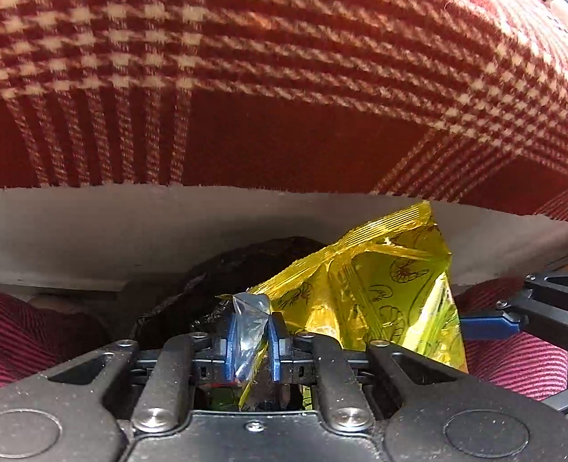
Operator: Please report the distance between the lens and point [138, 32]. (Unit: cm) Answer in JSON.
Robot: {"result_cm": 9.3}
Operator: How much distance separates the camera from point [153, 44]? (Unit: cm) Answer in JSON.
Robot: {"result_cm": 9.9}
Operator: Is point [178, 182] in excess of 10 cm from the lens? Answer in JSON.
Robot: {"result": true}
